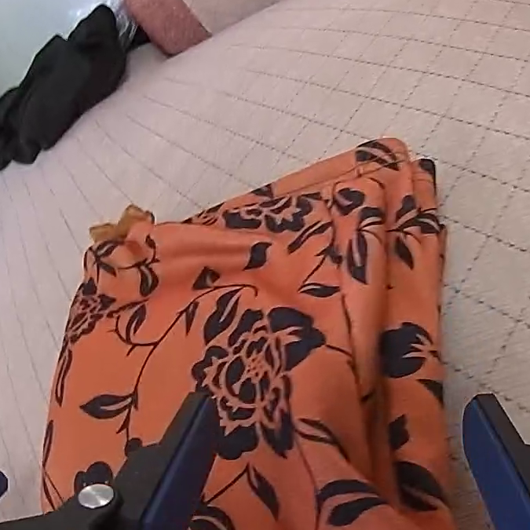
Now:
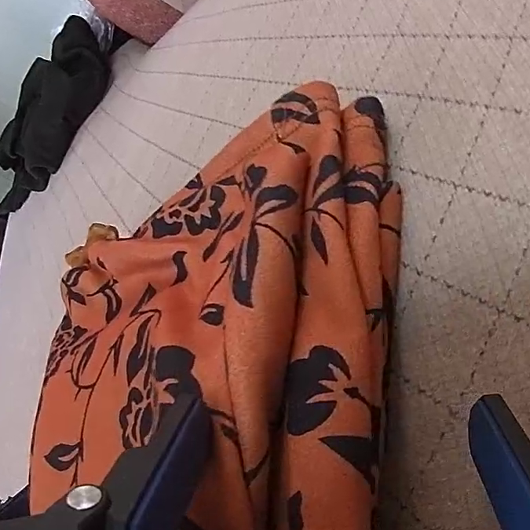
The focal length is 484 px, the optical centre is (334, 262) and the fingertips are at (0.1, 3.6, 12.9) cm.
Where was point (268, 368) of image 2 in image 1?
[377, 330]
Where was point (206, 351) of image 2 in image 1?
[321, 314]
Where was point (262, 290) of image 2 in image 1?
[373, 275]
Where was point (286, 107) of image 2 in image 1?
[370, 152]
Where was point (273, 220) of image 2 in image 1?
[376, 230]
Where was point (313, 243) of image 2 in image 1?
[397, 254]
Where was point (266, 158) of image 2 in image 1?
[357, 185]
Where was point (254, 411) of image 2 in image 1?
[371, 356]
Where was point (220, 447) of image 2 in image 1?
[348, 378]
